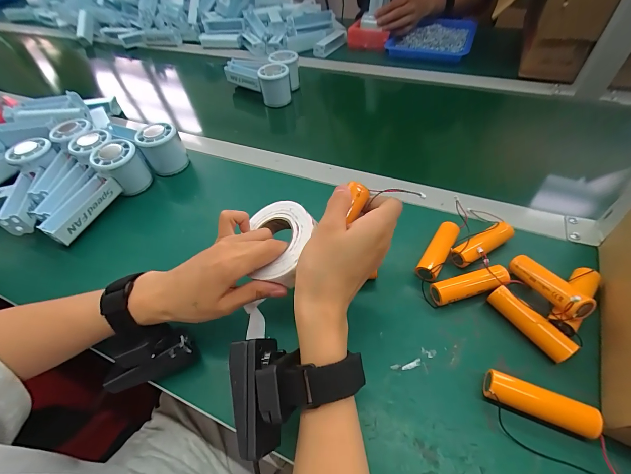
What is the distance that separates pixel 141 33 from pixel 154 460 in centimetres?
97.1

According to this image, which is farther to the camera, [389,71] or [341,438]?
[389,71]

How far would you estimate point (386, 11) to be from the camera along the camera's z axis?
0.631 meters

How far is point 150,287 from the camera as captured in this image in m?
0.260

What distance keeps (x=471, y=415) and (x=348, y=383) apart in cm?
12.3

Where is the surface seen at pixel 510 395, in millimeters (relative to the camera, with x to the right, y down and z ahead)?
(150, 121, 231)

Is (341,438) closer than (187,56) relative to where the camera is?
Yes

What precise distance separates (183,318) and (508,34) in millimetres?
844

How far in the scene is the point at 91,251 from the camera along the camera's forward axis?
38.6 cm

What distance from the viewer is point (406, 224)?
36.8cm

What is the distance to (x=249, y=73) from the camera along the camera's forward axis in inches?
22.94

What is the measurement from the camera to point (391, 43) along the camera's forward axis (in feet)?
2.235

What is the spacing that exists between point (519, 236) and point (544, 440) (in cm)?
20.2

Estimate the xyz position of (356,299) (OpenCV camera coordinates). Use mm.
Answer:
(42, 64, 309)

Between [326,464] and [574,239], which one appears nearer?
[326,464]

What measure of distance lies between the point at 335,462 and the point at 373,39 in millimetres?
796

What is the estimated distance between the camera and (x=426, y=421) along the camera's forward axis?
0.239 meters

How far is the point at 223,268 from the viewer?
235 millimetres

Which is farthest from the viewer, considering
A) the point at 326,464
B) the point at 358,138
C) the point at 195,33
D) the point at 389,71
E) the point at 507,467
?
the point at 358,138

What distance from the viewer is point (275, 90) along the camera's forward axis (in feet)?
1.793

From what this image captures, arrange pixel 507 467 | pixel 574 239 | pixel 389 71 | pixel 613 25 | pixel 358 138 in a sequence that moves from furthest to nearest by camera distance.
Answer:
1. pixel 358 138
2. pixel 389 71
3. pixel 613 25
4. pixel 574 239
5. pixel 507 467

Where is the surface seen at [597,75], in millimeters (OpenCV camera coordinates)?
(458, -262, 488)

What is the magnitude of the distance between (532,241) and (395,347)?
20.8 centimetres
